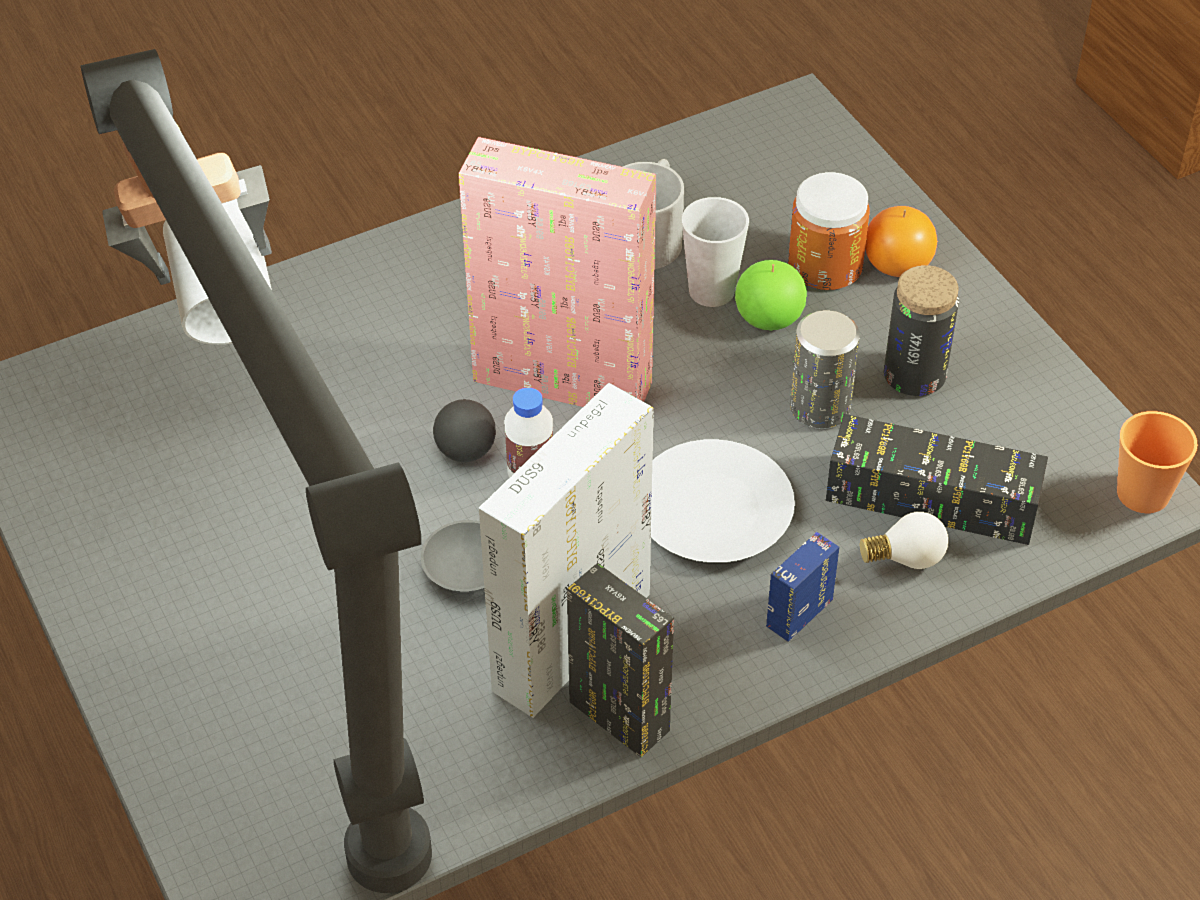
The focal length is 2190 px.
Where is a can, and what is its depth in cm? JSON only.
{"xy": [824, 369], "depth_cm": 228.4}
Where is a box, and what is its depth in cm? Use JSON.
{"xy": [802, 586], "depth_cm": 212.1}
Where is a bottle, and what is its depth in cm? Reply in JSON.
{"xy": [526, 428], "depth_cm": 224.4}
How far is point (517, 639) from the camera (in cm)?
203.2
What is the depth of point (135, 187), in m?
2.004
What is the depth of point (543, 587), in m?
1.988
